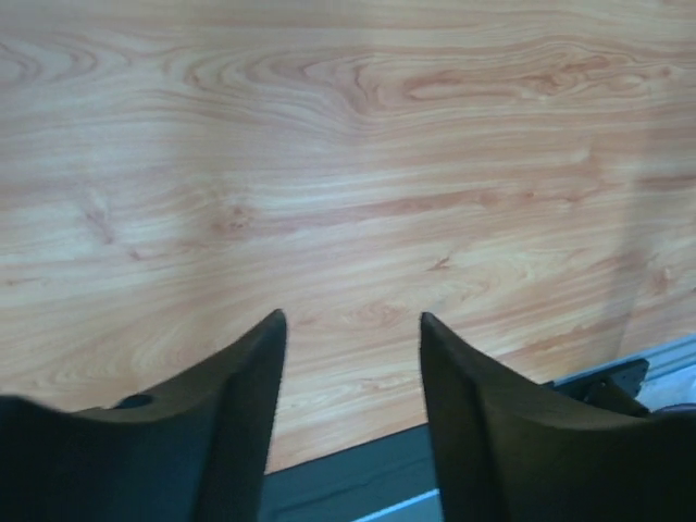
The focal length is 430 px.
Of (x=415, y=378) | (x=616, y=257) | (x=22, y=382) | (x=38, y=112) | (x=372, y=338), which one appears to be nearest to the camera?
(x=38, y=112)

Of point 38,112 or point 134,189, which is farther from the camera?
point 134,189

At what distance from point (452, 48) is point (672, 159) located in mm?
319

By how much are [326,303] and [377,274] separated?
0.174ft

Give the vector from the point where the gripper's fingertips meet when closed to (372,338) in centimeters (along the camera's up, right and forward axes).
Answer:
(-5.2, 1.8, 26.3)

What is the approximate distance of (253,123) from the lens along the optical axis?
0.294 m

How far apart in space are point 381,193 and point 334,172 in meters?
0.045

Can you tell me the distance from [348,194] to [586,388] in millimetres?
454

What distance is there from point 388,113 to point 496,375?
0.274 meters

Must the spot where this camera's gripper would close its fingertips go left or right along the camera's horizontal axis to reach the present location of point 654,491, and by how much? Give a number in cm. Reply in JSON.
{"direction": "right", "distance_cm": 2.8}

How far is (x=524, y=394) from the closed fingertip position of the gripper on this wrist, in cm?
7.6

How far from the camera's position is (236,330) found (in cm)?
35.4

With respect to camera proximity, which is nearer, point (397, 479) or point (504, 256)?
point (504, 256)

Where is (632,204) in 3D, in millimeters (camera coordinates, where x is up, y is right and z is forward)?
(67, 313, 475)

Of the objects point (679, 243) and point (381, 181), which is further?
point (679, 243)

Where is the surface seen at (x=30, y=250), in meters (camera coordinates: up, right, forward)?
(0.009, -0.212, 0.274)

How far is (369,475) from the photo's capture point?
0.486 metres

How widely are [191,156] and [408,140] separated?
0.165 metres

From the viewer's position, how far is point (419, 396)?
470 mm

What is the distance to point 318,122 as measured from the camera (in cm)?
31.0

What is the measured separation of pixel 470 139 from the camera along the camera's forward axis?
0.362 metres

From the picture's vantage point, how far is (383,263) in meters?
0.381

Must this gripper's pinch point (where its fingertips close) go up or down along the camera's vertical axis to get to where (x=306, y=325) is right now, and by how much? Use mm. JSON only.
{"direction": "down", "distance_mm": 34}

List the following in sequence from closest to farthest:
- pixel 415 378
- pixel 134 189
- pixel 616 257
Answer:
pixel 134 189 → pixel 415 378 → pixel 616 257

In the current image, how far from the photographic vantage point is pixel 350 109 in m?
0.315

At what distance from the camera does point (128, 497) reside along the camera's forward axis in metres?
0.051

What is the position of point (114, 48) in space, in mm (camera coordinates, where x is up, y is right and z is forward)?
(128, -143, 249)
